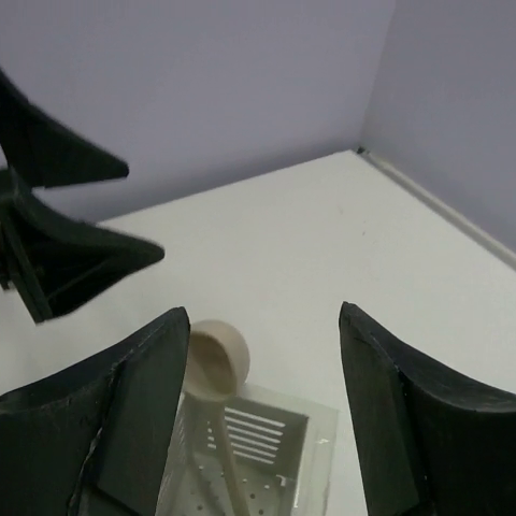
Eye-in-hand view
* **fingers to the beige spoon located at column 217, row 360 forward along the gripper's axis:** 25 mm
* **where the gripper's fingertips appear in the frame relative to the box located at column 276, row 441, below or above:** above
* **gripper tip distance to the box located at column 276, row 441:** 156 mm
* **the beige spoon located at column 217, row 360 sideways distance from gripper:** 27 mm to the left
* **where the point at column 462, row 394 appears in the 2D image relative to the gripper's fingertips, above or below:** below
